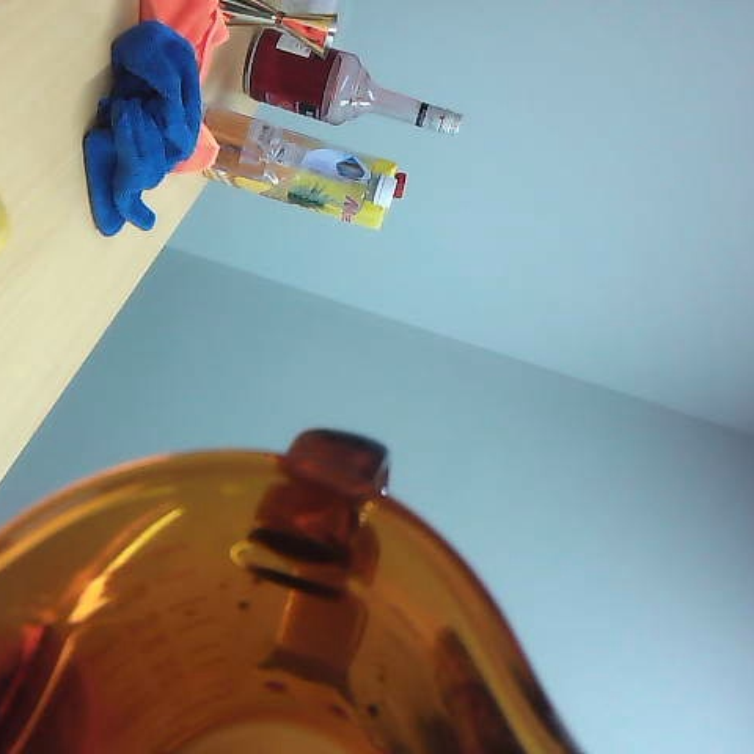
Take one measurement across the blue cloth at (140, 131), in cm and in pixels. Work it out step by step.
True size: about 7.7 cm
Edge pixels: (97, 118), (193, 147)
Size in pixels = sqrt((193 - 97)^2 + (147 - 118)^2) = 100 px
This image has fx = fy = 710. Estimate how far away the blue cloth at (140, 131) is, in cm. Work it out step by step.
Distance = focal length * true size / size in pixels = 710 * 7.7 / 100 = 54.7 cm
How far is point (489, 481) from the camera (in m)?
2.12
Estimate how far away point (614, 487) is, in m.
2.19
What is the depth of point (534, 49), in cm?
171.4
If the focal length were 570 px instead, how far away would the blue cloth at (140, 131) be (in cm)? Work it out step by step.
Distance = focal length * true size / size in pixels = 570 * 7.7 / 100 = 43.9 cm
